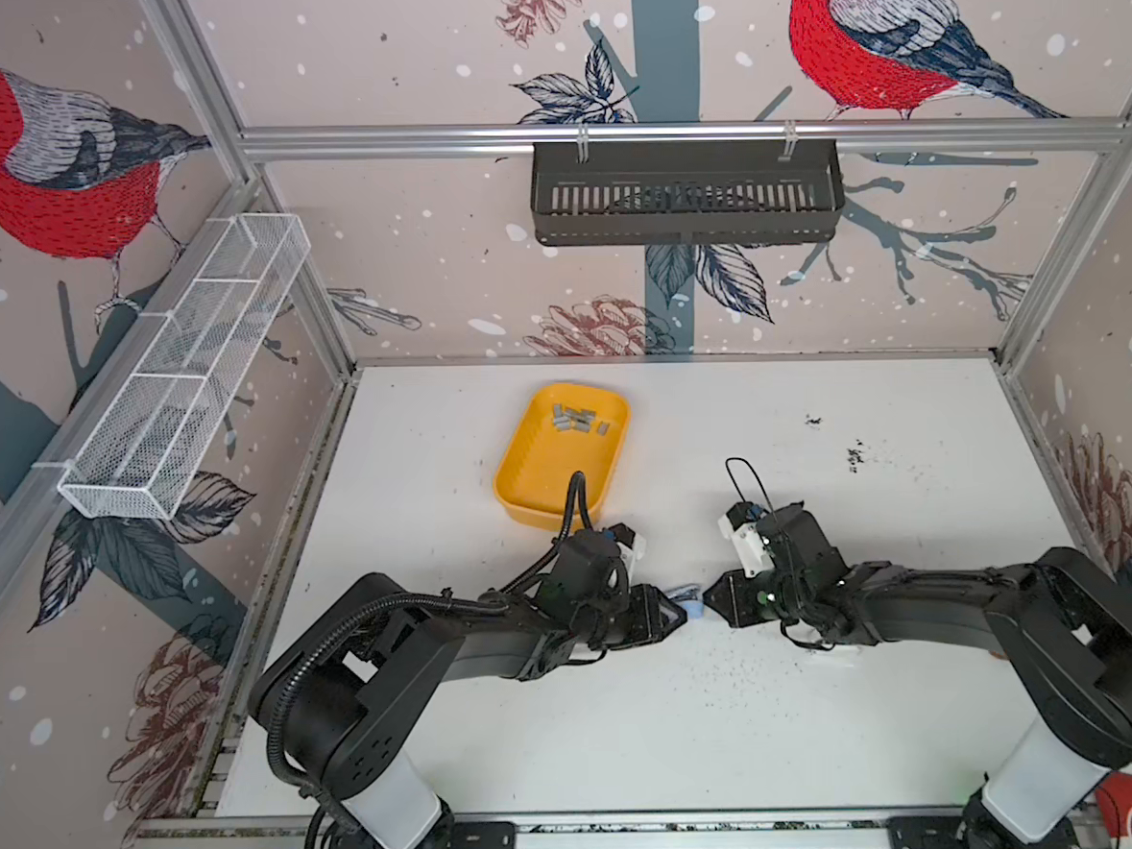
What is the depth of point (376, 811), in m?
0.563
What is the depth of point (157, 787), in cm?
80.7
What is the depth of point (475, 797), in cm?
80.0
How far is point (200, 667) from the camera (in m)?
0.886
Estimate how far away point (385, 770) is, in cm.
49.2
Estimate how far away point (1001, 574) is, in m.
0.552
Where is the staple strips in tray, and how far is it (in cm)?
(564, 418), 114.7 cm
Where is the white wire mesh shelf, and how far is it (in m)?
(182, 359), 0.801 m
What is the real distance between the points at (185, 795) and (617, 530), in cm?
60.9
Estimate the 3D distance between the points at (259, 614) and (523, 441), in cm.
44.4
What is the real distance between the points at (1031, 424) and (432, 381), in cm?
103.7
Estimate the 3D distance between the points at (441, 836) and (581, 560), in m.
0.284
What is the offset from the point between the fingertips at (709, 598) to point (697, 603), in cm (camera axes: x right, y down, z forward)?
-1.6, 0.4, -0.8
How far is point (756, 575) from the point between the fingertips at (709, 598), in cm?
10.6
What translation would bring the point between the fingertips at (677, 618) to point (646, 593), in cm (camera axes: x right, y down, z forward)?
-4.0, -5.5, -8.6
